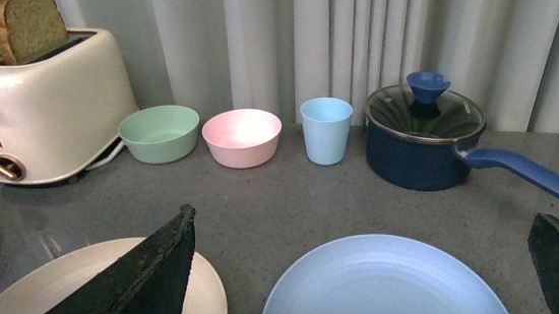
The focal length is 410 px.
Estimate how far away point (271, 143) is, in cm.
59.2
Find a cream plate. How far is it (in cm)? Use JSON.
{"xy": [204, 313], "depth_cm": 35.9}
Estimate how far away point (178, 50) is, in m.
0.647
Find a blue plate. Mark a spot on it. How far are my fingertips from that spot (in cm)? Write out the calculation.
Where the fingertips would meet: pixel (357, 225), depth: about 10.0 cm
Blue plate: pixel (391, 313), depth: about 38.4 cm
Forward = object depth - fingertip depth = 38.4 - 10.0 = 28.4 cm
Right of the fingertips: about 5.5 cm
Down from the fingertips: about 14.8 cm
Distance = sqrt(forward^2 + right^2 + down^2) = sqrt(28.4^2 + 5.5^2 + 14.8^2) = 32.5 cm
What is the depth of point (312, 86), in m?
0.673
